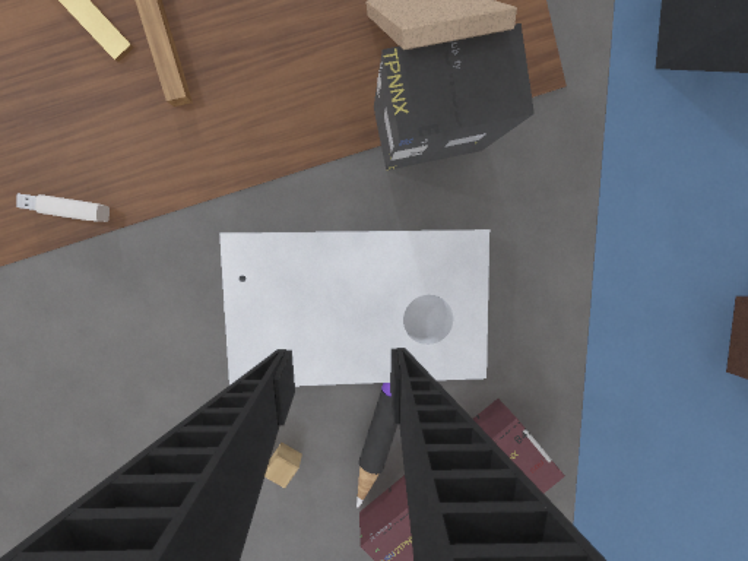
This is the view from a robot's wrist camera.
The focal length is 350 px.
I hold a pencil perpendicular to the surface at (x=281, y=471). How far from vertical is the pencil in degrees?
1 degree
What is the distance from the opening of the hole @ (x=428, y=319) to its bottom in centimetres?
1.5 centimetres
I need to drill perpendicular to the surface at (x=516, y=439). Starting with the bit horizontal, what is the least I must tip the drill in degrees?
90 degrees
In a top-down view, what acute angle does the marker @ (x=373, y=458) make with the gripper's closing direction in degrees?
73 degrees
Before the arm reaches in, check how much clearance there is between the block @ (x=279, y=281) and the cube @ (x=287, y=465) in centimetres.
4.8 centimetres
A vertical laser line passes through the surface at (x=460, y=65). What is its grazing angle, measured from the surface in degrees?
90 degrees
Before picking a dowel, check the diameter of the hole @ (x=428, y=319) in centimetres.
3.1 centimetres
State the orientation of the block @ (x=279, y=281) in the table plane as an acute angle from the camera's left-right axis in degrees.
1 degree
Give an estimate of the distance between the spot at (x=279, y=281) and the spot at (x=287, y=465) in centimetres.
11.9 centimetres
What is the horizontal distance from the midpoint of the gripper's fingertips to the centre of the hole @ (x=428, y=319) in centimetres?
5.0 centimetres
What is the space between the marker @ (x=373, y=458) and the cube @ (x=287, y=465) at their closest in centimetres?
3.8 centimetres
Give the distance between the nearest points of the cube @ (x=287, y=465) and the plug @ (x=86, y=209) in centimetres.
17.8 centimetres
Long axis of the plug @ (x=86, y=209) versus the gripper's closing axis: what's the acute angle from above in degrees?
9 degrees
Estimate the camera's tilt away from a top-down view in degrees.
7 degrees
